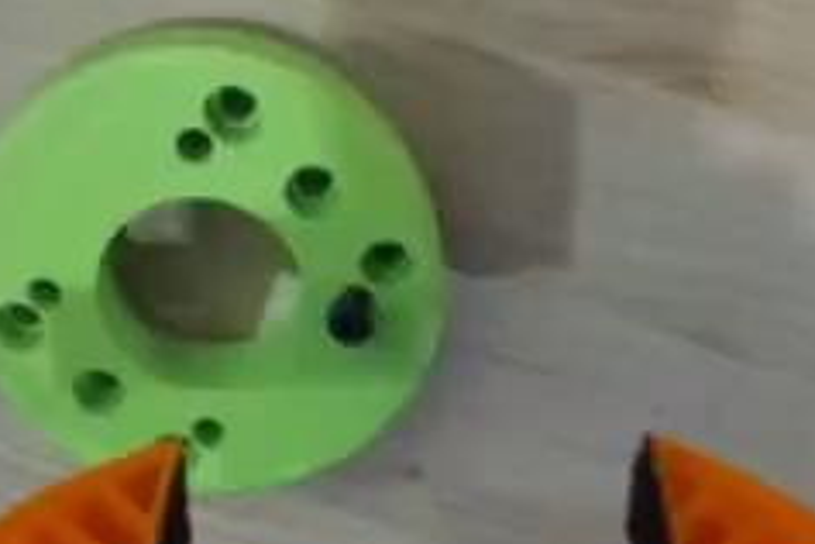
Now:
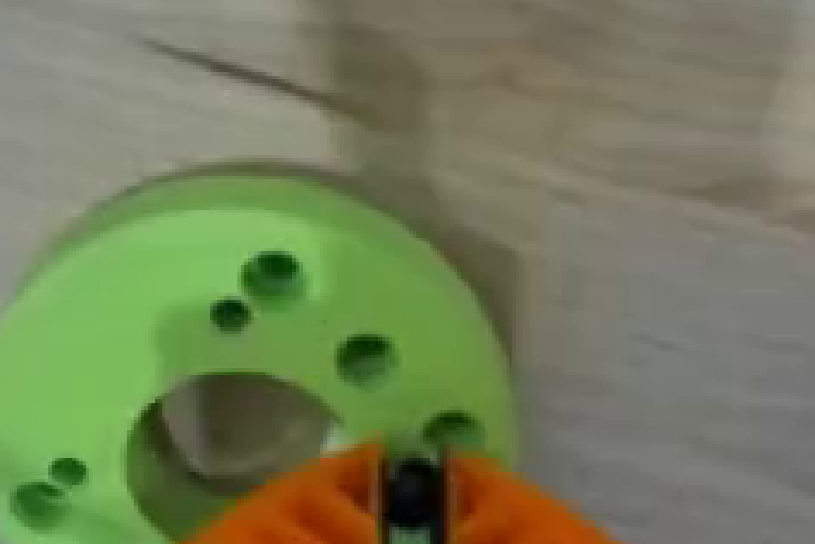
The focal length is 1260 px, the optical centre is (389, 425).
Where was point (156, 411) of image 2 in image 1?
[124, 236]
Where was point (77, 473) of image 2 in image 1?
[51, 297]
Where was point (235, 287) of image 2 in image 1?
[198, 118]
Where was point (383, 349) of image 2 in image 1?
[326, 182]
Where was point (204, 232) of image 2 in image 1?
[171, 64]
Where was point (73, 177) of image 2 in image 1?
[54, 28]
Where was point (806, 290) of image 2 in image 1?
[693, 153]
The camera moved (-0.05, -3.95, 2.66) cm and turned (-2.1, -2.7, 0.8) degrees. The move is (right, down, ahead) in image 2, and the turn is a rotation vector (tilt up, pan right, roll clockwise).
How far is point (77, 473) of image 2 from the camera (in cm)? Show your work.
Match in image 1: (51, 297)
Lens distortion: small
Corrected for the turn = (51, 297) rotated by (2.1, 2.7, -0.8) degrees = (111, 256)
Parallax in y = 256 − 473 = -217 px
Pixels from centre = 256 − 425 = -169 px
Depth = (focal length × move down − pixels from centre × move ahead) / parallax = (1260 × (-3.95) − (-169) × 2.66) / (-217) = (-4977 − (-449.54)) / (-217) = -4527.46 / (-217) = 20.9 cm
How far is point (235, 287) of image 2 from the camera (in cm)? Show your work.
Match in image 1: (198, 118)
Lens distortion: small
Corrected for the turn = (198, 118) rotated by (2.1, 2.7, -0.8) degrees = (252, 73)
Parallax in y = 73 − 287 = -214 px
Pixels from centre = 73 − 425 = -352 px
Depth = (focal length × move down − pixels from centre × move ahead) / parallax = (1260 × (-3.95) − (-352) × 2.66) / (-214) = (-4977 − (-936.32)) / (-214) = -4040.68 / (-214) = 18.9 cm
